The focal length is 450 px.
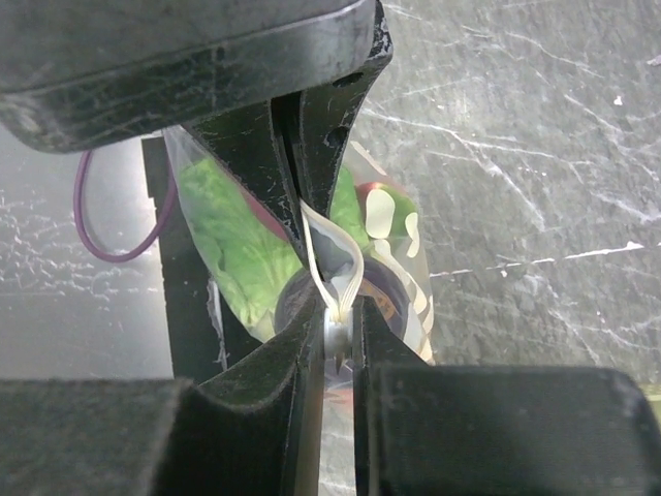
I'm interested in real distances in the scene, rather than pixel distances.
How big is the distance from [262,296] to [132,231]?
0.296m

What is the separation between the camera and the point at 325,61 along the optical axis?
0.094 meters

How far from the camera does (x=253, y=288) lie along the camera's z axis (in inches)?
10.25

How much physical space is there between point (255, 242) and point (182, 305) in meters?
0.265

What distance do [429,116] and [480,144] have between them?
6.9 cm

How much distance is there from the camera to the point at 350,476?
48.0 cm

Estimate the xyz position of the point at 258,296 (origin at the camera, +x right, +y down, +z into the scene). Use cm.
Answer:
(-4.1, 2.8, 26.1)

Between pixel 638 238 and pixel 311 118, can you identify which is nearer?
pixel 311 118

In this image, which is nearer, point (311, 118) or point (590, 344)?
point (311, 118)

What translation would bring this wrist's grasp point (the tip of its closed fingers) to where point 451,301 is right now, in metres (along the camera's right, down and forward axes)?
(0.132, 0.042, 0.348)

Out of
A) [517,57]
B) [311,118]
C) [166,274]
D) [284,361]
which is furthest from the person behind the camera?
[517,57]

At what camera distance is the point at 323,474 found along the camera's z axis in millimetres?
481

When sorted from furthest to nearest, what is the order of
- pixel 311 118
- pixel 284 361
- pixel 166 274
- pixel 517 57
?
1. pixel 517 57
2. pixel 166 274
3. pixel 311 118
4. pixel 284 361

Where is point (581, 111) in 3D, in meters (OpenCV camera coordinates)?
(0.305, -0.166, 0.519)

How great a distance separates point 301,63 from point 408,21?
0.499 meters

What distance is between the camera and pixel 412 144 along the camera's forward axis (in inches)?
20.15

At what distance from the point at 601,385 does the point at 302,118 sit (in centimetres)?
11.4

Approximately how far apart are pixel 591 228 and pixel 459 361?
0.730 feet

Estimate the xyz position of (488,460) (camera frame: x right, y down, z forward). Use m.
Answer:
(0.011, 0.014, 0.029)

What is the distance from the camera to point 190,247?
0.492 metres

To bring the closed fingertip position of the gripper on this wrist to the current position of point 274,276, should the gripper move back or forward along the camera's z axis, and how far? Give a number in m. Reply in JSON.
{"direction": "forward", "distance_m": 0.107}

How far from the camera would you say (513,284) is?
50.0 centimetres

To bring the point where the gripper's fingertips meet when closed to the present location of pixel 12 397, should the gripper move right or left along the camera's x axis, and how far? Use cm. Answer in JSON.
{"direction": "left", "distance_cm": 2.8}

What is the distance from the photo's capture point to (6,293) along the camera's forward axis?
0.490m

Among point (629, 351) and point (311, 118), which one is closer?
point (311, 118)

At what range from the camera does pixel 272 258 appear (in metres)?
0.256

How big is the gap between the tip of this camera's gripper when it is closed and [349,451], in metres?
0.389
